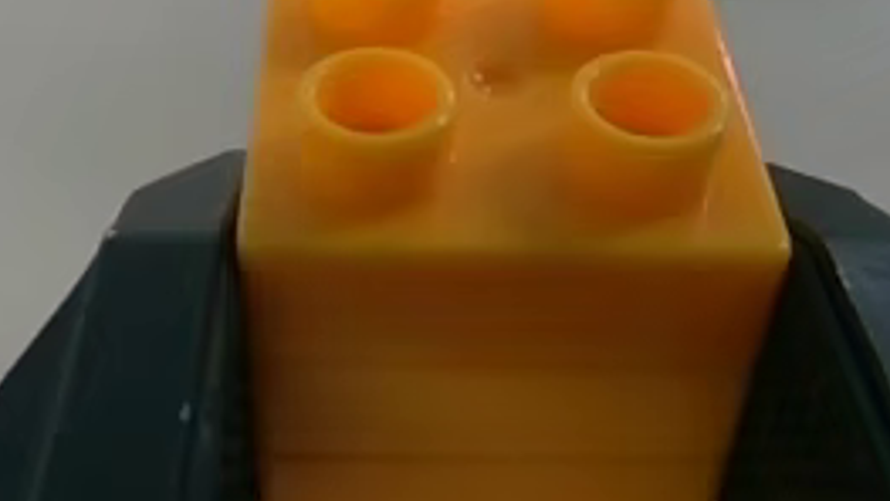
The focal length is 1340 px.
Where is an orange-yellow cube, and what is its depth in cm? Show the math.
Position in the image: (512, 242)
Edge pixels: (241, 256), (782, 264)
Span in pixels = sqrt((782 - 241)^2 + (264 - 256)^2) = 541 px
Actual span ≈ 3.1 cm
Depth = focal length * actual span / span in pixels = 1340 * 3.1 / 541 = 7.7 cm
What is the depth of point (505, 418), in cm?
8.3
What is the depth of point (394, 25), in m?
0.089
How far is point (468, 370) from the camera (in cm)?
8.1
